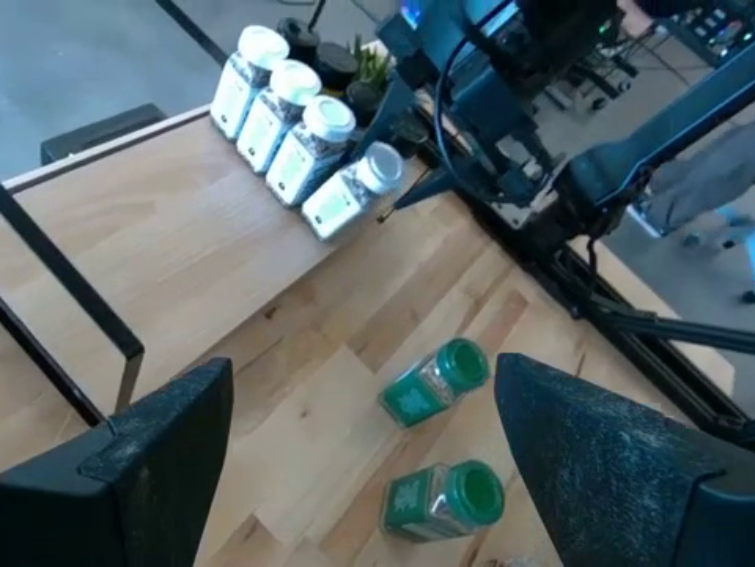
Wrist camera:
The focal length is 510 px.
Moving the green-lidded jar at (445, 498) over to the silver-lidded jar at (250, 63) requires a horizontal shift in the frame to the left.
Taking the lid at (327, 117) as reference, the green-lidded jar at (445, 498) appears on the right side in the photo.
The way the lid must go, vertically in the frame, to land at the green-lidded jar at (445, 498) is down.
